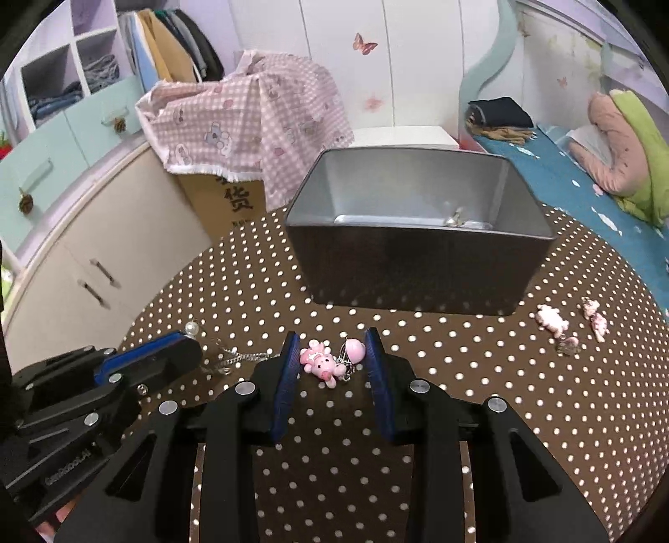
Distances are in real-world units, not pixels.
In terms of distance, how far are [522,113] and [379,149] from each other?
1.337 m

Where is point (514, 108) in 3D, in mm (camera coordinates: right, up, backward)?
(919, 846, -830)

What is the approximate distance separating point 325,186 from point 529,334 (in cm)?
17.9

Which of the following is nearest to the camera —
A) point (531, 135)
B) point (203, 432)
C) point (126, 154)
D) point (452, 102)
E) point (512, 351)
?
point (203, 432)

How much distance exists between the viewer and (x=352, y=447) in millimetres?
114

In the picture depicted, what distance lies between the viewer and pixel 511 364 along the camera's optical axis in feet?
0.400

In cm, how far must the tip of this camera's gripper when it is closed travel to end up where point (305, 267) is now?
4.9

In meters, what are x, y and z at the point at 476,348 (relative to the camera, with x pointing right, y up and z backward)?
(0.088, -0.043, -0.134)

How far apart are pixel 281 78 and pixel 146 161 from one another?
0.514m

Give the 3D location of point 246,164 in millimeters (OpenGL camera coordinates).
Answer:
(-243, 328, -672)

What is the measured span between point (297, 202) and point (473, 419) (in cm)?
13.1

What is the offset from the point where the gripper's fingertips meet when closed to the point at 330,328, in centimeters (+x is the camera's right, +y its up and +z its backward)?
(-0.1, 0.4, -3.4)

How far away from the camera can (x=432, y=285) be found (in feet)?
0.434

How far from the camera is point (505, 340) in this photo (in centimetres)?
13.2

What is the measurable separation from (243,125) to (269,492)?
75.7 cm

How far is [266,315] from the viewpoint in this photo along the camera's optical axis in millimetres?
178

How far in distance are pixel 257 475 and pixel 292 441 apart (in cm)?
3.0

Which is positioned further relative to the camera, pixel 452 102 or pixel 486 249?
pixel 452 102

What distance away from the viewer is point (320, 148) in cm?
98.8

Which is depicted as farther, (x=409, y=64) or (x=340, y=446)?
(x=409, y=64)

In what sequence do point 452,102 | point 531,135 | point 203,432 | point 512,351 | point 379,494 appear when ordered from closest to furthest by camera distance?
point 203,432 < point 379,494 < point 512,351 < point 531,135 < point 452,102

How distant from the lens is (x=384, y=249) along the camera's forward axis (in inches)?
4.70

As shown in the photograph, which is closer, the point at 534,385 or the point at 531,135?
the point at 534,385

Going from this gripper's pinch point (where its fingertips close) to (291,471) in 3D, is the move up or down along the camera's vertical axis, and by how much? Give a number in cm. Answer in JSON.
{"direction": "down", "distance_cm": 6.6}

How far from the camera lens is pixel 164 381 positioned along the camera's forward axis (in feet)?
0.308

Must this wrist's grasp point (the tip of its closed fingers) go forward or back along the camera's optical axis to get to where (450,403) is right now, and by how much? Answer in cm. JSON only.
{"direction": "back", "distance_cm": 6.2}

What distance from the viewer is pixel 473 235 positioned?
0.332ft
